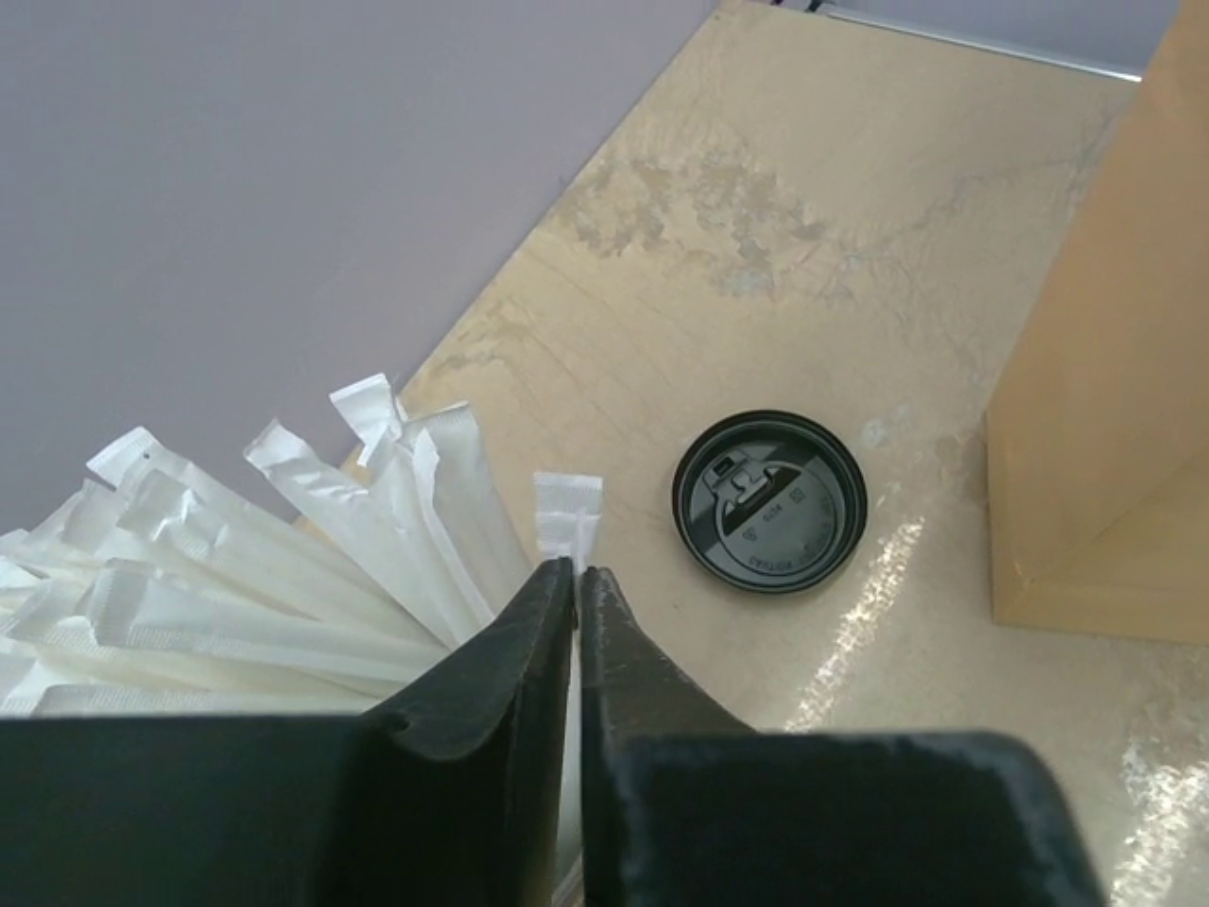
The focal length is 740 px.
true width of the round black plastic lid (millimeters): 93
the round black plastic lid depth estimate (millimeters): 367
the round black plastic lid at 769,505 distance from the tan paper bag at 1098,420 (millimeters): 160
